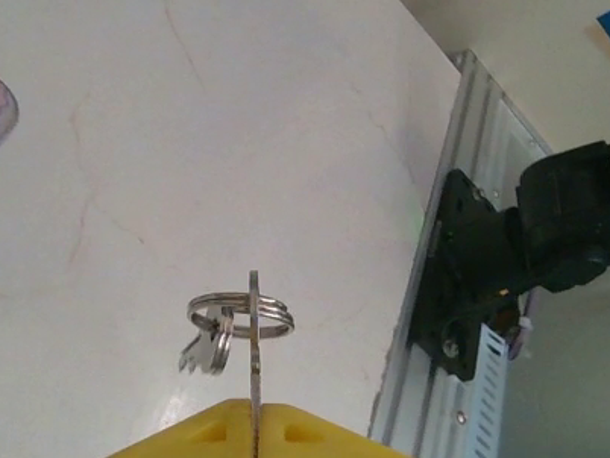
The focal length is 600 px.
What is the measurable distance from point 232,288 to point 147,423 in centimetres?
9.6

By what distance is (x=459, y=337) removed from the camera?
492 mm

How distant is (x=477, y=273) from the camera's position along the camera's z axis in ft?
1.590

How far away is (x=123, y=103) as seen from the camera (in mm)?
344

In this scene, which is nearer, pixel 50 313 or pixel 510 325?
pixel 50 313

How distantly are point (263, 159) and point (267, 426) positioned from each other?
13.36 inches

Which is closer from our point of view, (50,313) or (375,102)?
(50,313)

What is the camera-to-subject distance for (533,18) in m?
0.685

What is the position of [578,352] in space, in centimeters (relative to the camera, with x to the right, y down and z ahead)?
(28.4, 12.9, 65.2)

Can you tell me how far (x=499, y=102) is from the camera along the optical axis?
735 millimetres

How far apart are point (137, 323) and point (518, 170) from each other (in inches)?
20.80

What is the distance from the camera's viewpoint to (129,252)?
0.314 meters

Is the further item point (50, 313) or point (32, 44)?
point (32, 44)

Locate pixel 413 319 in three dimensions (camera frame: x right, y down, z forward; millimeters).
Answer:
(82, 69, 467)

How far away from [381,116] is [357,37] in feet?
0.269

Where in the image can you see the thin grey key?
(255, 343)

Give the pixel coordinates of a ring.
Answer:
(240,305)

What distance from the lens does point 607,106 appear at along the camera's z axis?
2.416 ft

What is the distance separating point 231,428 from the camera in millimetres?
82
